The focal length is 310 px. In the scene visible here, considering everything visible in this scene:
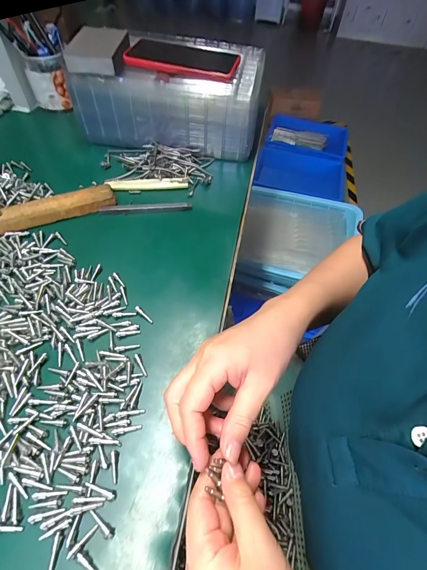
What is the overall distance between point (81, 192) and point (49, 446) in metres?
0.305

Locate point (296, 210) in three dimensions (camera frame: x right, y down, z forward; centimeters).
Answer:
(22.9, -20.4, 86.7)

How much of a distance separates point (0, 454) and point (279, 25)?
258.3cm

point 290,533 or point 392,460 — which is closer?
point 392,460

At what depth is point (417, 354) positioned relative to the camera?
180 millimetres

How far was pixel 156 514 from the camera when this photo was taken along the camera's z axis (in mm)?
239

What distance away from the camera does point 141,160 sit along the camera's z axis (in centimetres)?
48.5

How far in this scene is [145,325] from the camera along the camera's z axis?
0.331m

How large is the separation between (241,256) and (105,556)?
0.613 metres

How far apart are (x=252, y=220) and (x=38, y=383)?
24.85 inches

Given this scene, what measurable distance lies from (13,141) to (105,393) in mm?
557

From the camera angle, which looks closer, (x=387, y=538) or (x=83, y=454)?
(x=387, y=538)

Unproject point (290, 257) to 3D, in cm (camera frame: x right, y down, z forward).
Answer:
(18.8, -6.6, 76.6)

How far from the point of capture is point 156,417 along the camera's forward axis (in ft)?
0.911

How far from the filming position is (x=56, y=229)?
40.9cm

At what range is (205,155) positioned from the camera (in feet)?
1.660

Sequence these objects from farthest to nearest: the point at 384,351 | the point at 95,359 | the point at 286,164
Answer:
1. the point at 286,164
2. the point at 95,359
3. the point at 384,351

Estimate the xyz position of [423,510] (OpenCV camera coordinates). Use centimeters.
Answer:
(10.3, 11.0, 15.4)

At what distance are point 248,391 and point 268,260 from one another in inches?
22.38

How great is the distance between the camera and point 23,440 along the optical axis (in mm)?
259

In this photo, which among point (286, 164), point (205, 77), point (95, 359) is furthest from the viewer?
point (286, 164)

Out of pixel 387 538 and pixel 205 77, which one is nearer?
pixel 387 538

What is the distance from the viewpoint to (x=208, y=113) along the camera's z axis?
1.458 feet
